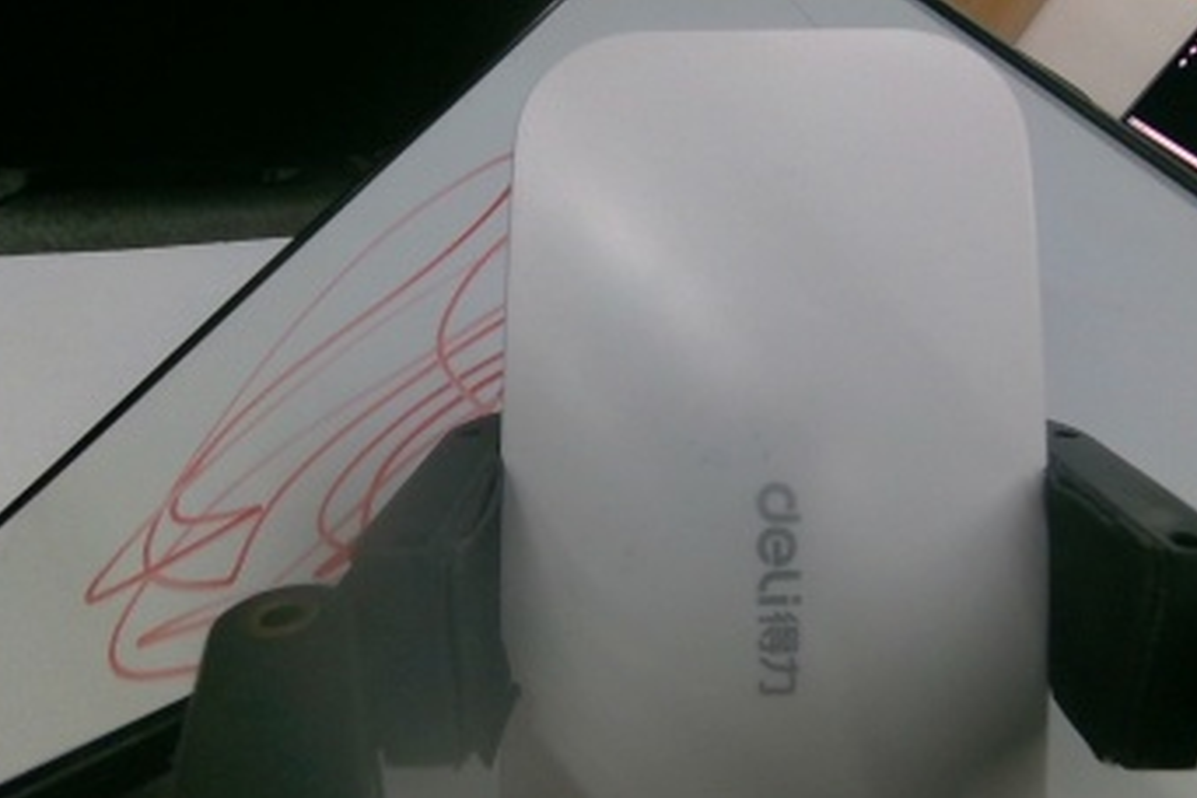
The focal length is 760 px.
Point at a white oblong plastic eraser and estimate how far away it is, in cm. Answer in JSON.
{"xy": [775, 397], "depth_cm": 8.4}
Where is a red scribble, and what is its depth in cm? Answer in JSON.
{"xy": [376, 372], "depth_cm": 17.3}
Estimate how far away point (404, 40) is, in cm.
133.6
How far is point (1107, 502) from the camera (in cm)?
7.5
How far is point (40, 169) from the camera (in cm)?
113.2
